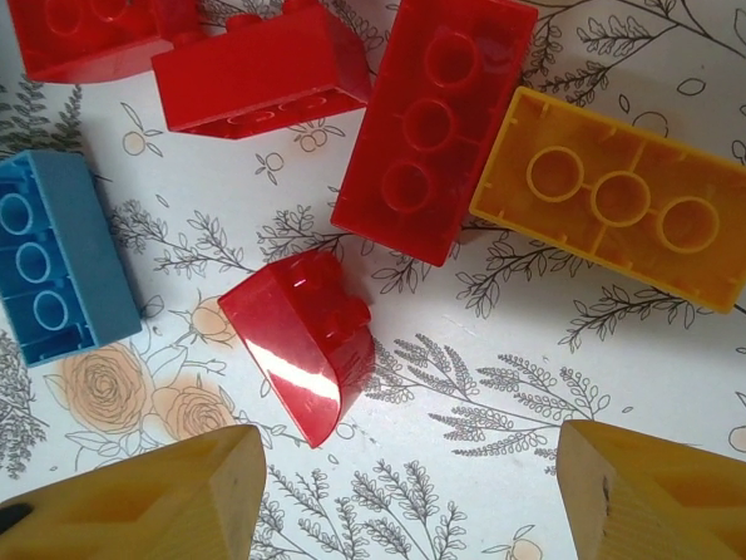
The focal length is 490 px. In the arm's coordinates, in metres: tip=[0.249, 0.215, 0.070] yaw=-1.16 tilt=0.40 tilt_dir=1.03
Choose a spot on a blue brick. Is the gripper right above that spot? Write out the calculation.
Blue brick: at (65, 293)
Where the gripper would land: (454, 353)
Error right in the image ≈ -0.121 m
Error up in the image ≈ 0.020 m
Image right, in the arm's axes = (cos(yaw), sin(yaw)) = (cos(-1.16), sin(-1.16)) = (0.399, -0.917)
Image up, in the arm's axes = (-sin(yaw), cos(yaw)) = (0.917, 0.399)
Move = error right × image right + error up × image up = -0.121 × (0.399, -0.917) + 0.020 × (0.917, 0.399) = (-0.030, 0.119) m
Goal = tip + move = (0.249, 0.215) + (-0.030, 0.119) = (0.219, 0.334) m
Length of the move = √((-0.030)² + 0.119²) = 0.123 m
Lined up (within 0.02 m)? 0.123 ≥ 0.02, so no
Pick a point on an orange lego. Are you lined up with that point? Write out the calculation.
Orange lego: at (667, 214)
Where the gripper would land: (454, 353)
Error right in the image ≈ 0.053 m
Error up in the image ≈ 0.042 m
Image right, in the arm's axes = (cos(yaw), sin(yaw)) = (cos(-1.16), sin(-1.16)) = (0.399, -0.917)
Image up, in the arm's axes = (-sin(yaw), cos(yaw)) = (0.917, 0.399)
Move = error right × image right + error up × image up = 0.053 × (0.399, -0.917) + 0.042 × (0.917, 0.399) = (0.060, -0.032) m
Goal = tip + move = (0.249, 0.215) + (0.060, -0.032) = (0.309, 0.183) m
Length of the move = √(0.060² + (-0.032)²) = 0.068 m
Lined up (within 0.02 m)? 0.068 ≥ 0.02, so no
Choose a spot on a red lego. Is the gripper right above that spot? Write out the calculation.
Red lego: at (458, 45)
Where the gripper would land: (454, 353)
Error right in the image ≈ 0.005 m
Error up in the image ≈ 0.083 m
Image right, in the arm's axes = (cos(yaw), sin(yaw)) = (cos(-1.16), sin(-1.16)) = (0.399, -0.917)
Image up, in the arm's axes = (-sin(yaw), cos(yaw)) = (0.917, 0.399)
Move = error right × image right + error up × image up = 0.005 × (0.399, -0.917) + 0.083 × (0.917, 0.399) = (0.078, 0.029) m
Goal = tip + move = (0.249, 0.215) + (0.078, 0.029) = (0.327, 0.244) m
Length of the move = √(0.078² + 0.029²) = 0.083 m
Lined up (within 0.02 m)? 0.083 ≥ 0.02, so no
